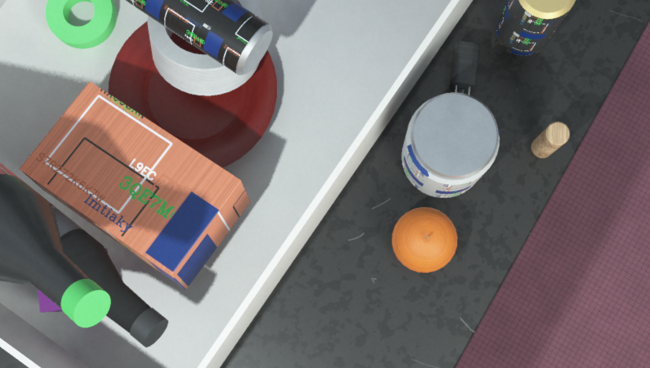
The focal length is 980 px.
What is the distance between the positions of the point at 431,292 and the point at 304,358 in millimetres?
139

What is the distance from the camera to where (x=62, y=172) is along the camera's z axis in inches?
34.77

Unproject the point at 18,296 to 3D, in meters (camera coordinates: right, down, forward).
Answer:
(-0.302, 0.111, 0.965)

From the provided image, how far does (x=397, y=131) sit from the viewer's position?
0.974 m

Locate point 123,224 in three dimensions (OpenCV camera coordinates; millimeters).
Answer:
(-178, 36, 863)

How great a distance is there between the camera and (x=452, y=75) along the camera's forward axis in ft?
3.108

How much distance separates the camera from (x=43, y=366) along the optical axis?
33.47 inches

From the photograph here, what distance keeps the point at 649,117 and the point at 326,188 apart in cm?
107.3

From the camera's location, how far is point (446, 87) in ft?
3.209

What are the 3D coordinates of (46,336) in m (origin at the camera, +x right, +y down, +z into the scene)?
(-0.273, 0.149, 0.958)

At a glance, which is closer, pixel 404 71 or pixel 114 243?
pixel 404 71

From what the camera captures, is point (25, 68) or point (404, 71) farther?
point (25, 68)

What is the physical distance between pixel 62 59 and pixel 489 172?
0.445m

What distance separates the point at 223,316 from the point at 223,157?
15.4cm

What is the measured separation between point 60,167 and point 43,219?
0.483ft

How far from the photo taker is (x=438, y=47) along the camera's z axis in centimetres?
96.9

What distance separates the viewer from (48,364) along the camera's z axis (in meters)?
0.865

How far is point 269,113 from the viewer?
96.0 centimetres

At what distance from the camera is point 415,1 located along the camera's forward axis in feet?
3.238

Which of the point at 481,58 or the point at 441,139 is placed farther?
the point at 481,58

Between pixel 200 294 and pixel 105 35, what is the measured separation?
27.7 centimetres
